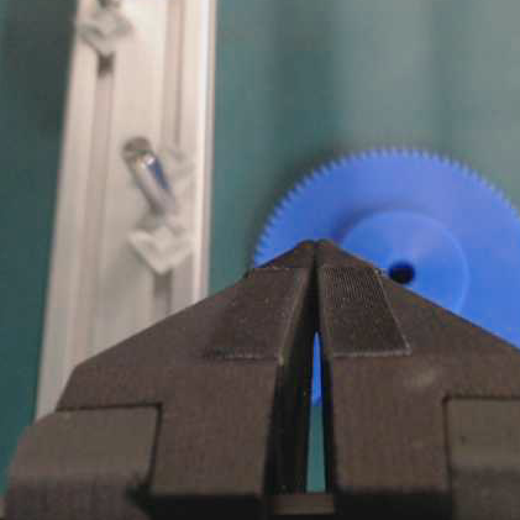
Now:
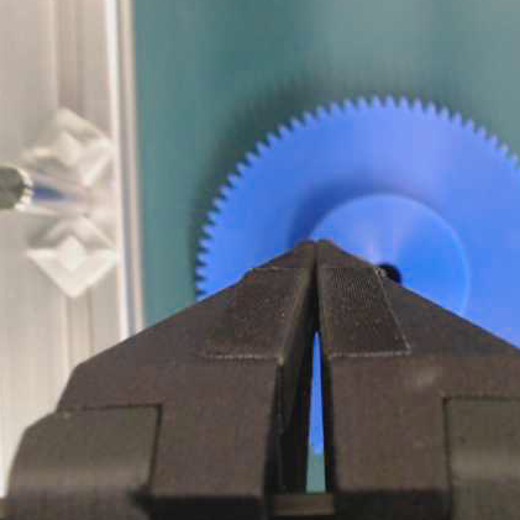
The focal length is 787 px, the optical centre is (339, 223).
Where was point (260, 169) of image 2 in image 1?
[305, 195]
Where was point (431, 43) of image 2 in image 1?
[436, 118]
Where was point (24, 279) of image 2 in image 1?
[122, 256]
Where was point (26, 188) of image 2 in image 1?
[151, 154]
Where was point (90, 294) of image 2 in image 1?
[172, 273]
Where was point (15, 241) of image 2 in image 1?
[119, 226]
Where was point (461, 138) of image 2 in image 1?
[460, 178]
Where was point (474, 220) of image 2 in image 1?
[471, 237]
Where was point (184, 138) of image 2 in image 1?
[247, 178]
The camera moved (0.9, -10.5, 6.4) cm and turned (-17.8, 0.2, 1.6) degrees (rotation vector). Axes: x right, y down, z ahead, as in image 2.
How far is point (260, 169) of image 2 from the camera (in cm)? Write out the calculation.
In image 1: (305, 195)
Lens distortion: small
With the camera's turn undone = (305, 195) rotated by (17.8, -0.2, -1.6) degrees = (296, -60)
Disparity in y = -60 - 169 = -229 px
Pixels from centre = -60 - 223 = -283 px
Depth = (focal length · move down - pixels from centre · move ahead) / disparity = (787 · (-10.5) - (-283) · 6.4) / (-229) = (-8263.5 - (-1811.2)) / (-229) = -6452.3 / (-229) = 28.2 cm
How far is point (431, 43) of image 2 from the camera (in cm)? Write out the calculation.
In image 1: (436, 118)
Lens distortion: small
With the camera's turn undone = (436, 118) rotated by (17.8, -0.2, -1.6) degrees = (436, -154)
Disparity in y = -154 - 43 = -197 px
Pixels from centre = -154 - 223 = -377 px
Depth = (focal length · move down - pixels from centre · move ahead) / disparity = (787 · (-10.5) - (-377) · 6.4) / (-197) = (-8263.5 - (-2412.8)) / (-197) = -5850.7 / (-197) = 29.7 cm
